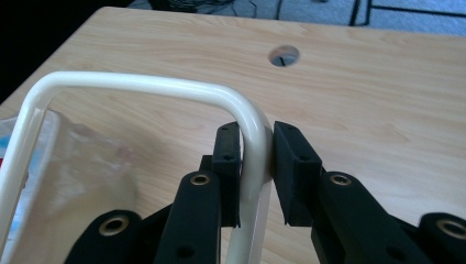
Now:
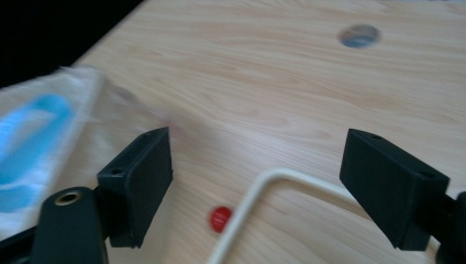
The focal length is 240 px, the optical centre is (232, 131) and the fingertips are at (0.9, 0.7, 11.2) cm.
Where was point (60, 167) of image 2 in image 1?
[31, 204]
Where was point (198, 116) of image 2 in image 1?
[152, 132]
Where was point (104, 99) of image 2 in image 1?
[66, 138]
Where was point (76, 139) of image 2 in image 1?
[43, 177]
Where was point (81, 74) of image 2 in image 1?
[45, 116]
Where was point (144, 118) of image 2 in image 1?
[102, 149]
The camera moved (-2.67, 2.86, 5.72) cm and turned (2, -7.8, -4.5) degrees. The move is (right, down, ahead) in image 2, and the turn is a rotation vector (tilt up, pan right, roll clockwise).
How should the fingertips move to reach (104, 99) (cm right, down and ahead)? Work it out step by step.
In image 1: (66, 138)
Lens distortion: small
Without the rotation = (66, 138) rotated by (-2, 7.8, 4.5) degrees = (110, 135)
Parallax in y = 135 - 99 = 36 px
Pixels from centre = 135 - 131 = 4 px
Depth = (focal length × move down - pixels from centre × move ahead) / parallax = (240 × 2.86 - 4 × 5.72) / 36 = (686.4 - 22.88) / 36 = 663.52 / 36 = 18.4 cm
Right of the camera = (x - centre x) × depth / focal length = (104 - 232) × 18.4 / 240 = -9.8 cm
Down from the camera = (y - centre y) × depth / focal length = (99 - 131) × 18.4 / 240 = -2.5 cm
From the fingertips = (right, down, depth) - fingertips = (-9.8, -2.5, 18.4) - (0.9, 0.7, 11.2) = (-10.7, -3.2, 7.2) cm
Between the fingers? no
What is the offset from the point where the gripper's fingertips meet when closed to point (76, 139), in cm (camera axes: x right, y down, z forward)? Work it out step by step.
In image 1: (43, 177)
Lens distortion: small
Without the rotation = (43, 177) rotated by (-2, 7.8, 4.5) degrees = (87, 169)
Parallax in y = 169 - 139 = 30 px
Pixels from centre = 169 - 131 = 38 px
Depth = (focal length × move down - pixels from centre × move ahead) / parallax = (240 × 2.86 - 38 × 5.72) / 30 = (686.4 - 217.36) / 30 = 469.04 / 30 = 15.6 cm
Right of the camera ≈ -10.3 cm
Down from the camera ≈ 0.5 cm
From the fingertips = (right, down, depth) - fingertips = (-10.3, 0.5, 15.6) - (0.9, 0.7, 11.2) = (-11.2, -0.2, 4.4) cm
Between the fingers? no
